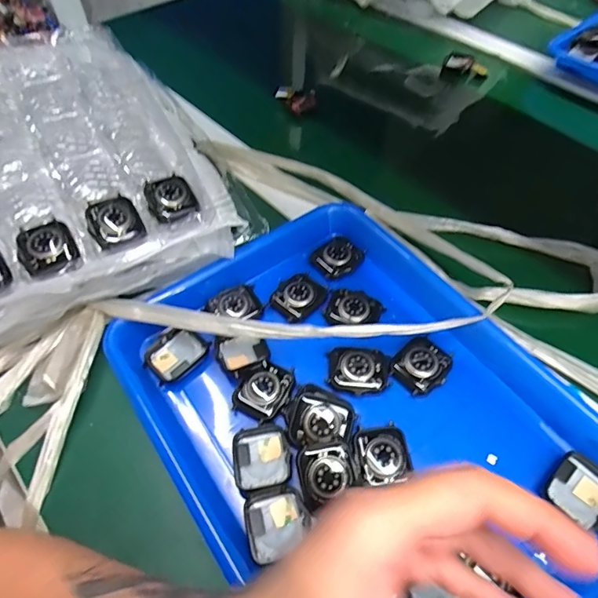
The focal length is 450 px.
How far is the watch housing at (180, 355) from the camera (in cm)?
34.8
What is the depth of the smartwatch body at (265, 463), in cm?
30.5
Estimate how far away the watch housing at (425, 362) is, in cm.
34.1
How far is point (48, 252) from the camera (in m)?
0.321
